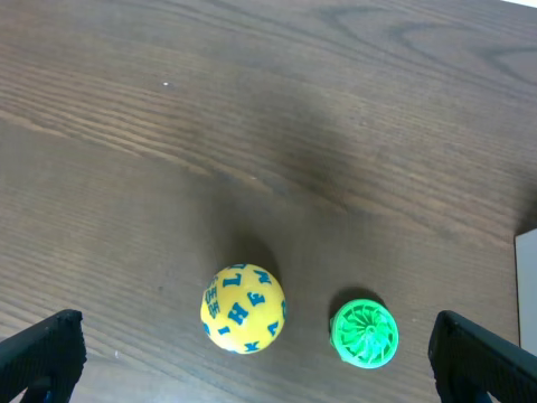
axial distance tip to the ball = 12.2 centimeters.
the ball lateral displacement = 0.6 centimeters left.
